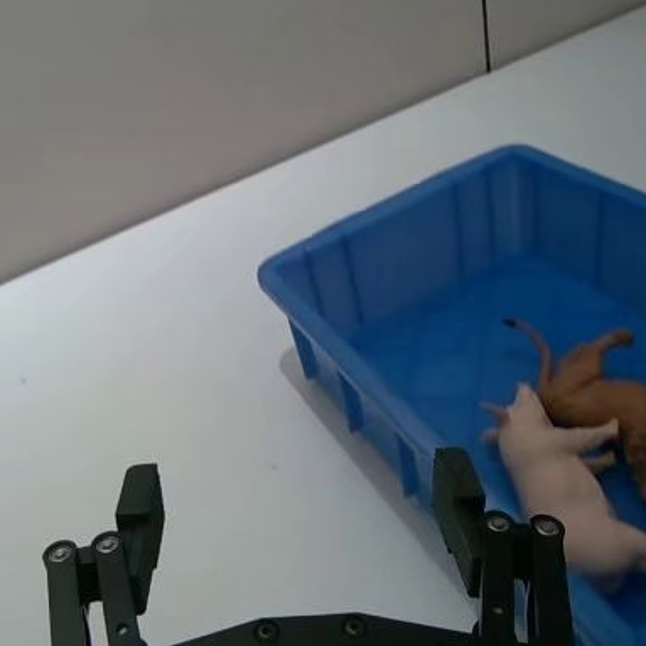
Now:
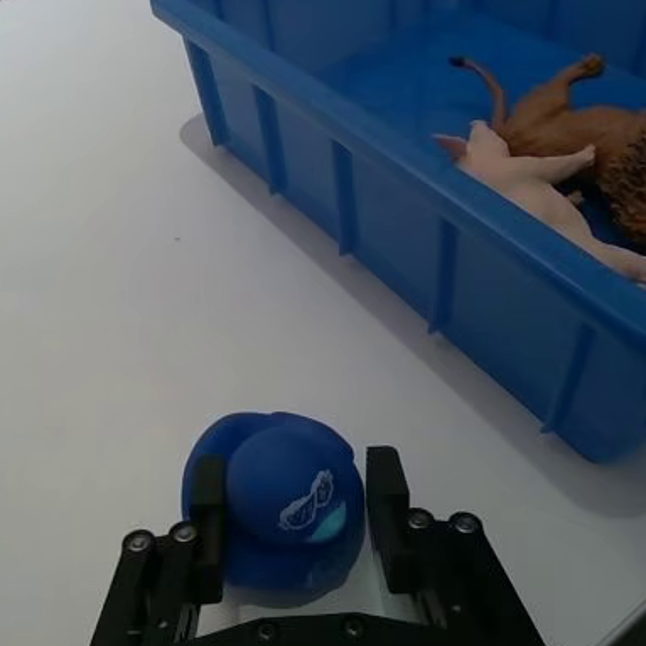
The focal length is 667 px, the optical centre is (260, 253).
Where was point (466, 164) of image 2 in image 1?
[507, 432]
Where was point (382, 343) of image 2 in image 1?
[436, 583]
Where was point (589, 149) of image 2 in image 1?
[613, 423]
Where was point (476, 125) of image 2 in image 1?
[521, 389]
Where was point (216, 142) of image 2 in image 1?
[308, 376]
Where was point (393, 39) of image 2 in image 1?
[461, 283]
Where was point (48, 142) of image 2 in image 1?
[173, 365]
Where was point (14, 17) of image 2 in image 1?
[150, 241]
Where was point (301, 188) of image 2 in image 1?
[373, 433]
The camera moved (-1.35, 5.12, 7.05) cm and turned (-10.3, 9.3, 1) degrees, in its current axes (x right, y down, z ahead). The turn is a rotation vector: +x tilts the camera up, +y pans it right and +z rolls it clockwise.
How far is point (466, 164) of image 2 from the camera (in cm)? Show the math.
Same point in image 1: (507, 432)
Lens distortion: small
Without the rotation = (507, 432) rotated by (10.3, -9.3, -1) degrees = (386, 300)
Shift in y = 300 - 164 = 136 px
Pixels from centre = 300 - 253 = 47 px
Depth = (focal length * move down - pixels from centre * move ahead) / shift = (667 * 5.12 - 47 * 7.05) / 136 = (3415.04 - 331.35) / 136 = 3083.69 / 136 = 22.7 cm
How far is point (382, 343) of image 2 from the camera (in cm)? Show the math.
Same point in image 1: (436, 583)
Lens distortion: small
Without the rotation = (436, 583) rotated by (10.3, -9.3, -1) degrees = (320, 436)
Shift in y = 436 - 343 = 93 px
Pixels from centre = 436 - 253 = 183 px
Depth = (focal length * move down - pixels from centre * move ahead) / shift = (667 * 5.12 - 183 * 7.05) / 93 = (3415.04 - 1290.15) / 93 = 2124.89 / 93 = 22.8 cm
